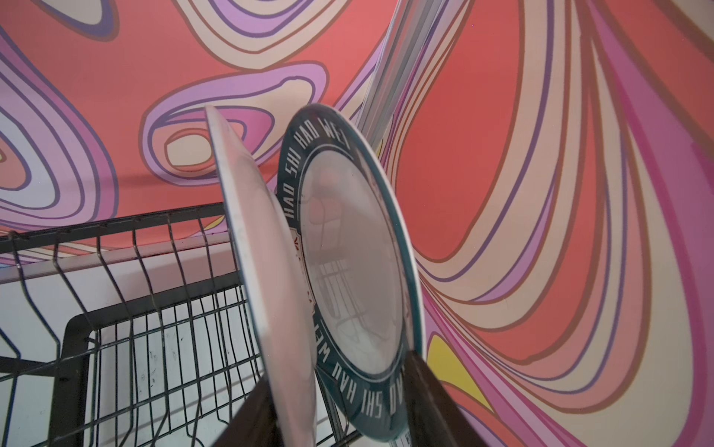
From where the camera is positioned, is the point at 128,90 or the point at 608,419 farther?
the point at 128,90

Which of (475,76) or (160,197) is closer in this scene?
(475,76)

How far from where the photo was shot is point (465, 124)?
0.27 metres

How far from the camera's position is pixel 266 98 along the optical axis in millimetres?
334

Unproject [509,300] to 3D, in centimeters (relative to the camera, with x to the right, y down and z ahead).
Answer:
(16.1, 7.0, 24.3)

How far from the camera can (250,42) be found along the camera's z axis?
0.28 metres

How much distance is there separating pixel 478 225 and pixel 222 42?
331 millimetres

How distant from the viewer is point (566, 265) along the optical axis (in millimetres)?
196

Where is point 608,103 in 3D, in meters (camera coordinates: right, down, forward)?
(0.173, -0.073, 0.164)

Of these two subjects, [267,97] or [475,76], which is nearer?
[475,76]

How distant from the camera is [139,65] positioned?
26.2 centimetres

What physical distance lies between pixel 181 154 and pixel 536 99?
16.38 inches

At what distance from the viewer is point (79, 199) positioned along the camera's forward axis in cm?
35.1

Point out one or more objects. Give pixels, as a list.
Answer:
- lettered-rim plate [348,271]
- orange-sunburst plate [262,251]

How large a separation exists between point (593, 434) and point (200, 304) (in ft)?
1.52

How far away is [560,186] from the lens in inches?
7.63

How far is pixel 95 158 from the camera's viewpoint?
1.048ft

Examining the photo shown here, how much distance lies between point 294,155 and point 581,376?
27.9 cm
